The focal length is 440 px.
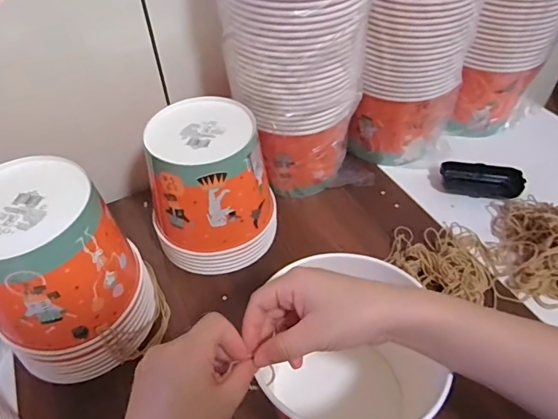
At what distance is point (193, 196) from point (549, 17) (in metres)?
0.521

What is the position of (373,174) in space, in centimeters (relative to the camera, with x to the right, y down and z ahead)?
(14.4, -5.4, 67.2)

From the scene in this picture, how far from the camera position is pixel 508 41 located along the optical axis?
23.98 inches

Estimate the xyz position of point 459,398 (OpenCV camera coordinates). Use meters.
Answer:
(0.182, 0.190, 0.454)

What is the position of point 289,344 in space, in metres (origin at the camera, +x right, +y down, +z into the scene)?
(0.007, 0.094, 0.308)

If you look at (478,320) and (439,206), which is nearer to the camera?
(478,320)

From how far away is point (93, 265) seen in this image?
1.314 feet

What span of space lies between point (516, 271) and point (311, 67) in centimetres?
35.4

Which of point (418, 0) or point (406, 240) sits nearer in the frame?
point (418, 0)

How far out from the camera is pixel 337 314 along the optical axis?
0.306m

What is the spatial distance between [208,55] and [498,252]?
0.467m

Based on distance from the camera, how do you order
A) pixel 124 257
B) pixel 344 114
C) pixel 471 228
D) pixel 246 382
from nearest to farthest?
pixel 246 382, pixel 124 257, pixel 344 114, pixel 471 228

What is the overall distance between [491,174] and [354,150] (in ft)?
0.663

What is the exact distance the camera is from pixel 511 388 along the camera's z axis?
0.322 metres

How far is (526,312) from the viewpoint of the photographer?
534 millimetres

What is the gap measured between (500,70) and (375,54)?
0.697 feet

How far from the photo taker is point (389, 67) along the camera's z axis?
56.6 cm

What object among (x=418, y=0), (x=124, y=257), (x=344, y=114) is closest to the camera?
(x=124, y=257)

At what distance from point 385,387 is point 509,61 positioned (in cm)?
47.9

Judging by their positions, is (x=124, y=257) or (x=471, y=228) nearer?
(x=124, y=257)

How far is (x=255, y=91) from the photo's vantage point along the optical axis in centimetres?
52.2

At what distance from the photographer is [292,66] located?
1.555 feet

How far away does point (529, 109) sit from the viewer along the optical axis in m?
0.794
